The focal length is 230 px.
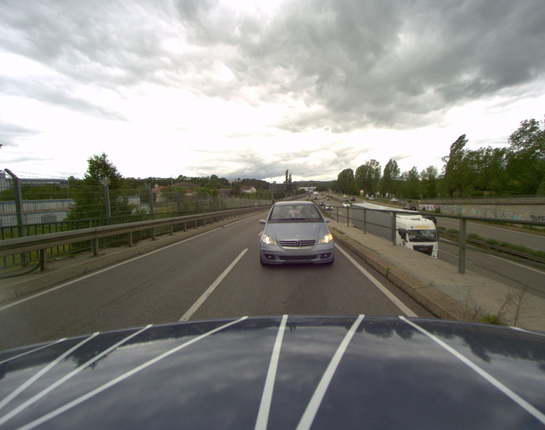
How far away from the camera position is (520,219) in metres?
31.6

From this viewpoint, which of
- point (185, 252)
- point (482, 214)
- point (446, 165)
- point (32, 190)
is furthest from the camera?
point (446, 165)

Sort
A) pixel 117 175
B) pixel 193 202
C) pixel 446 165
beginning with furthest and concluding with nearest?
pixel 446 165
pixel 193 202
pixel 117 175

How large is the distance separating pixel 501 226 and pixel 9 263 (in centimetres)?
4915

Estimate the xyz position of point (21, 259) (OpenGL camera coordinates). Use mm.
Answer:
(-4863, -848, -4760)

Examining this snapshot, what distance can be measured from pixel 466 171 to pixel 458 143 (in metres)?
23.9

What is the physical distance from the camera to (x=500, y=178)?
51.2 meters

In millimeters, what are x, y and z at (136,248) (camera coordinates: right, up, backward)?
(-4741, -1166, -8286)

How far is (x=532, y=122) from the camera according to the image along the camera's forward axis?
40214 mm

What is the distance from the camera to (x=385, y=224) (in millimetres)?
21532

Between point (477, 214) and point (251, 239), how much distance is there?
48707 mm

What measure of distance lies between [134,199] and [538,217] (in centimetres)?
4674

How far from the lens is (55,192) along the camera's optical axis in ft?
20.9

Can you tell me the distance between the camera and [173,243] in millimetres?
9445

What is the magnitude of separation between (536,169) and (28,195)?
64.8 metres

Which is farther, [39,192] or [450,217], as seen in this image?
[450,217]

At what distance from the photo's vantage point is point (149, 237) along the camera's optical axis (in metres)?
10.0

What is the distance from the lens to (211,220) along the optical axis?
17.6m

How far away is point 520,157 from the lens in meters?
41.1

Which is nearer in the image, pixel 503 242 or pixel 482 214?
pixel 503 242

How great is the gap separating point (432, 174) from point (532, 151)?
36.8m

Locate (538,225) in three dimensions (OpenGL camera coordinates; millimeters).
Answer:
(36815, -1412, -29177)
